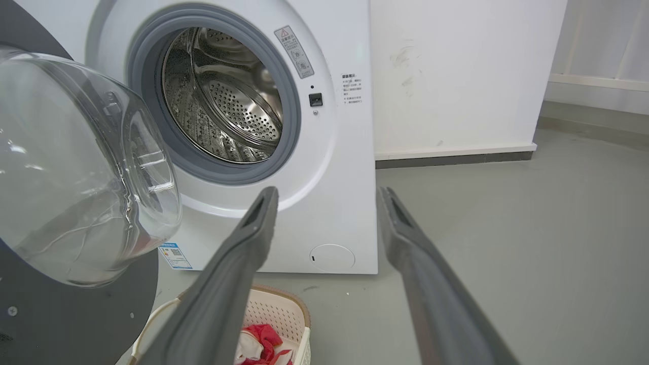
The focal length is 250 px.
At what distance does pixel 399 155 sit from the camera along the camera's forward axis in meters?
1.074

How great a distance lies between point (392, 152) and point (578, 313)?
2.449 feet

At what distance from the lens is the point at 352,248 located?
1.979ft

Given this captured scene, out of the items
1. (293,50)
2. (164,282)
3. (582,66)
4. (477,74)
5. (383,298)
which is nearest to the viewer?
(293,50)

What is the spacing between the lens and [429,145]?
1.046 metres

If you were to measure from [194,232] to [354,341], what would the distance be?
1.543 ft

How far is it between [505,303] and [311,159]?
56.0 cm

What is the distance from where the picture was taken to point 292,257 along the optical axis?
2.124 feet

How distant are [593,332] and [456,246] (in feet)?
1.065

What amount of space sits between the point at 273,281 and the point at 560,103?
1609mm

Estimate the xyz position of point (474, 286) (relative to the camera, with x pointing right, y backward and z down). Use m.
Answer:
(0.372, -0.599, 0.261)

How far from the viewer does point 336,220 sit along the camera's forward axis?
1.842 ft

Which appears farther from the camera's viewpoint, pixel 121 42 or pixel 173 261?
pixel 173 261

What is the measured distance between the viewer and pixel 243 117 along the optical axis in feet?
2.907

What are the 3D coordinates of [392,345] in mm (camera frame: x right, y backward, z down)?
(150, -526, 356)

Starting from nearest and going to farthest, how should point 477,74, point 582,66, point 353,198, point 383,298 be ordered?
point 353,198 < point 383,298 < point 477,74 < point 582,66

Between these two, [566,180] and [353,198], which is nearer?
[353,198]

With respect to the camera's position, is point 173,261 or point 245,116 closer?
point 173,261

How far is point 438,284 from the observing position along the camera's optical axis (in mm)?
66

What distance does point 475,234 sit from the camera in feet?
2.453

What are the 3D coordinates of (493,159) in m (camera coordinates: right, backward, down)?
(0.727, -1.047, -0.088)

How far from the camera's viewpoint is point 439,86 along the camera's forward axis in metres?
0.927

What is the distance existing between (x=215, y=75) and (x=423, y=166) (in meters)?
0.902
